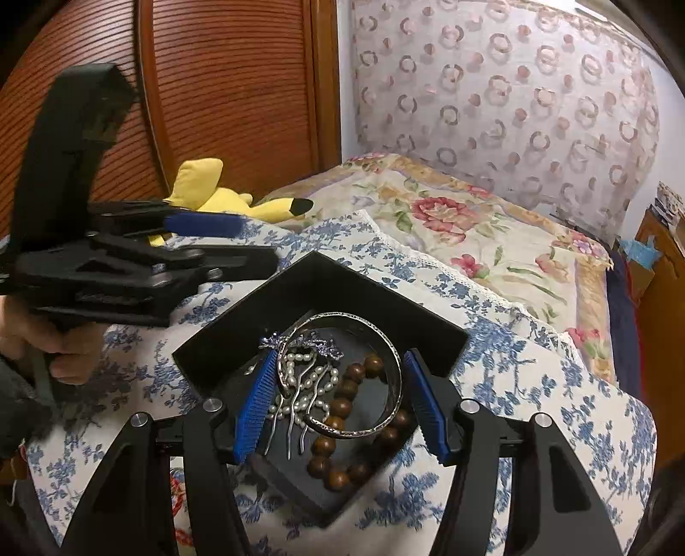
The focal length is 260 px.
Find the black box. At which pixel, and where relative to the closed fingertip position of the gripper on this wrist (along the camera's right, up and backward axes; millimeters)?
(433, 329), offset (54, 12, -20)

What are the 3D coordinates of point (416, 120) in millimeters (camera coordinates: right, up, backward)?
(544, 1212, -1566)

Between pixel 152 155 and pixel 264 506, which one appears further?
pixel 152 155

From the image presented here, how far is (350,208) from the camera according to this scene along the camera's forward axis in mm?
866

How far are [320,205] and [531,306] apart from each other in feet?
2.35

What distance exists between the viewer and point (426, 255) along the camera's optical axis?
2.228ft

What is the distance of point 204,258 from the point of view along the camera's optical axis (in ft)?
0.35

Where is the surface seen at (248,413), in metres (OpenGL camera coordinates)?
(-0.030, -0.040, -0.075)

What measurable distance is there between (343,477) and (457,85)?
1.97 meters

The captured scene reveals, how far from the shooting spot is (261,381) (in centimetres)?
9.2

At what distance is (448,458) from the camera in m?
0.06

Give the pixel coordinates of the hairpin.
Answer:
(299, 342)

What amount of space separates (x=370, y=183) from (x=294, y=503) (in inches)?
41.89

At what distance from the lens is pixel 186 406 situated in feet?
0.53

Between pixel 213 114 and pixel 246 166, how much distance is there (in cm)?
25.9

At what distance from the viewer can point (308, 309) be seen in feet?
0.72

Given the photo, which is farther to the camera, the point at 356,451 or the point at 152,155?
the point at 152,155

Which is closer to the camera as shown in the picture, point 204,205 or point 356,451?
point 356,451

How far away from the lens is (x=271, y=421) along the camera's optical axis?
15.5cm

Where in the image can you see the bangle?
[342, 372]
